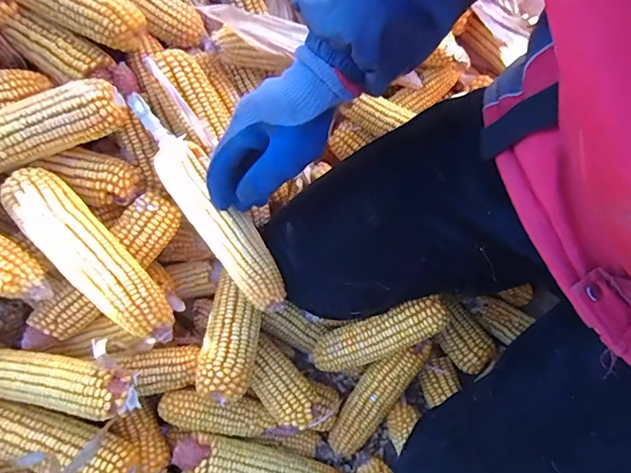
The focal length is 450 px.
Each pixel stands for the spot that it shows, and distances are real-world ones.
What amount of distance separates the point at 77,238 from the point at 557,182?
1.364 feet

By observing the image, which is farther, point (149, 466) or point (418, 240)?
point (149, 466)

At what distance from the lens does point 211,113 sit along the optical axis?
1.579 ft

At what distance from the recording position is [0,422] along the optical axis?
436mm

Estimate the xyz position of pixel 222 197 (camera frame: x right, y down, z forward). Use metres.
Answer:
(-0.089, -0.037, 0.434)

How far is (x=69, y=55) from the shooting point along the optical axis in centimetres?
47.2

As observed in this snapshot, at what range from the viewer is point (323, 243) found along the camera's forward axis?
0.47 m

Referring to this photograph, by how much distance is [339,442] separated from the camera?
54.3 cm

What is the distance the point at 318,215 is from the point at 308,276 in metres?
0.07

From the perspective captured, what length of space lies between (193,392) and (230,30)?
403mm

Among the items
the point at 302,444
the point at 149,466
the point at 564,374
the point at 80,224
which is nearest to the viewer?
the point at 564,374

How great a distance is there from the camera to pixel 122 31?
467 mm

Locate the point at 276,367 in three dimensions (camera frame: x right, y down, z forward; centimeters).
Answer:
(-4.4, 14.9, 50.6)

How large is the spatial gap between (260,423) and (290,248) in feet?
0.66

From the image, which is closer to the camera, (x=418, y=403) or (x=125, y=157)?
(x=125, y=157)

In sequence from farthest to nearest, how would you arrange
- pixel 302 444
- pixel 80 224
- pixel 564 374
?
pixel 302 444 → pixel 80 224 → pixel 564 374

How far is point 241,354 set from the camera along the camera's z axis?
462 millimetres

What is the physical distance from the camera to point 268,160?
39.2cm

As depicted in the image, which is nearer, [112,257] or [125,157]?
[112,257]

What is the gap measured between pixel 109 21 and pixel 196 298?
31.7cm

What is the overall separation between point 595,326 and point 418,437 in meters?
0.21

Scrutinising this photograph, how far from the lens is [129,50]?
493 mm

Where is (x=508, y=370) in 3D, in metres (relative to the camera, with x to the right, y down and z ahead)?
(0.179, 0.125, 0.411)
